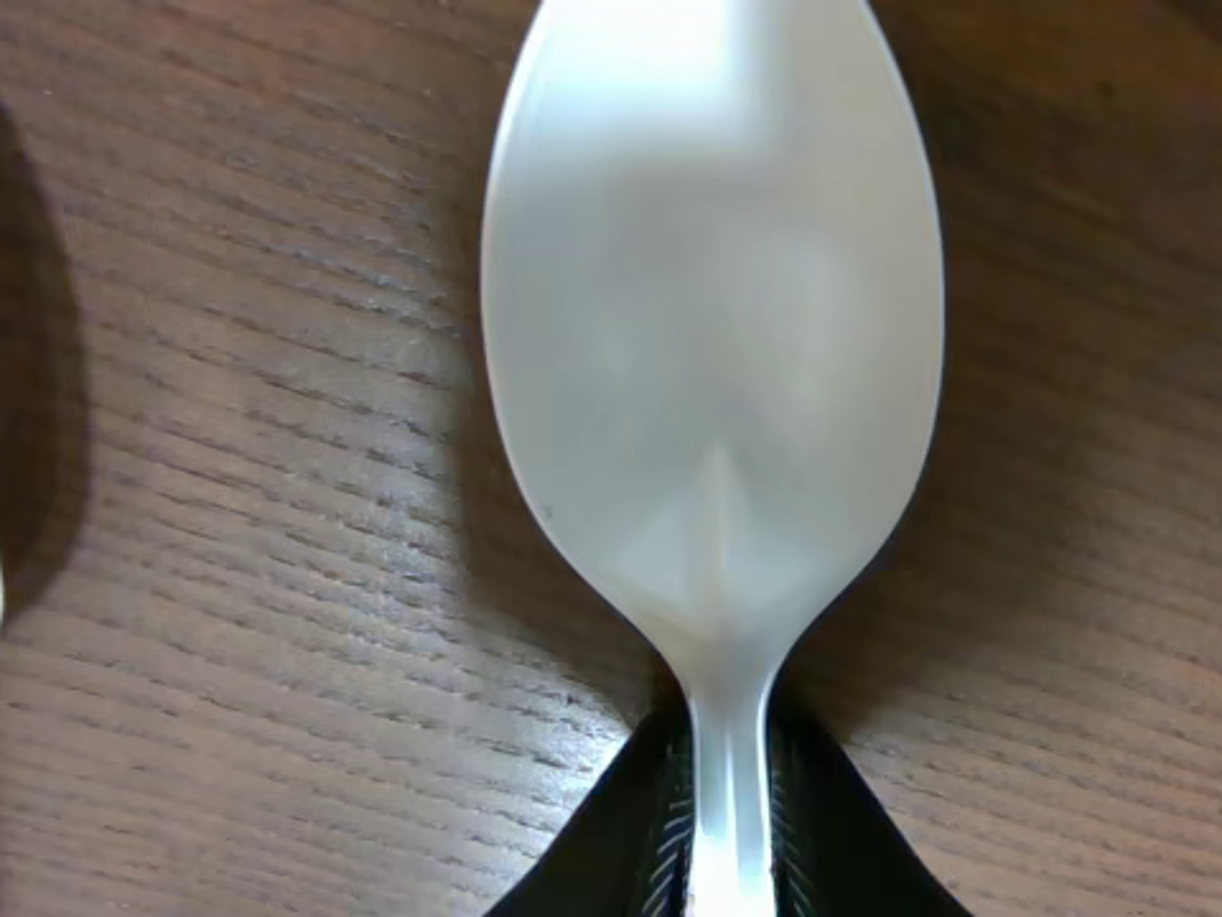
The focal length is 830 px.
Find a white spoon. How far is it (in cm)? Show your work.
Pixel: (683, 378)
Edges: (510, 458), (922, 458)
Apparent size = 922 - 510 = 412 px
Physical size ≈ 3.9 cm
Distance = focal length × physical size / apparent size = 830 × 3.9 / 412 = 7.9 cm
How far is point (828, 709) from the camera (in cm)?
9.5
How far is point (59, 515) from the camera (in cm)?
8.6
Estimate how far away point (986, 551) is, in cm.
8.8
